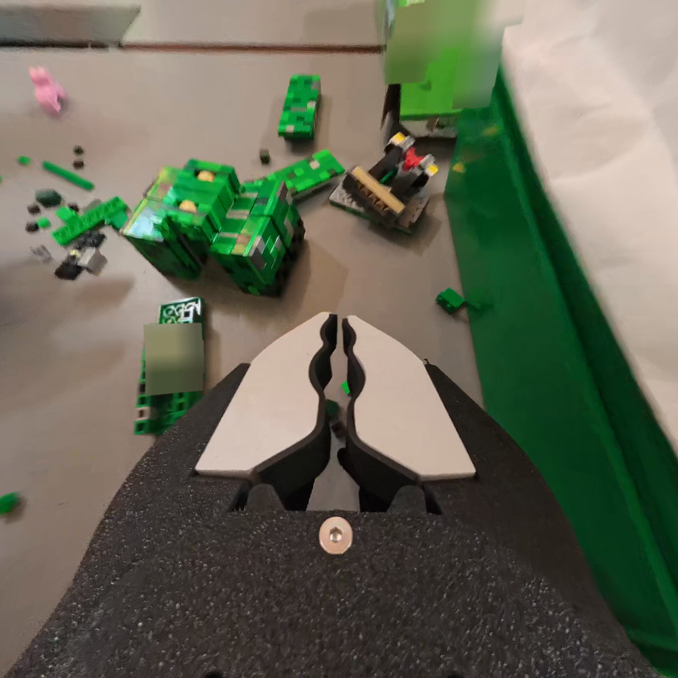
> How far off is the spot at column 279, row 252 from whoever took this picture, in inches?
~8.1 in
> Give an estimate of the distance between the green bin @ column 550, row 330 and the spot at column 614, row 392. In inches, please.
~1.3 in
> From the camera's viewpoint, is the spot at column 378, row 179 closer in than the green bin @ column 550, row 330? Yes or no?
No
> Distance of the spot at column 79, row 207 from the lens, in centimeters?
~26.2 cm
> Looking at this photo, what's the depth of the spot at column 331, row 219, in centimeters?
~25.3 cm
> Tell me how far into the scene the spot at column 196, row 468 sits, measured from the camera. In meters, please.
~0.063 m
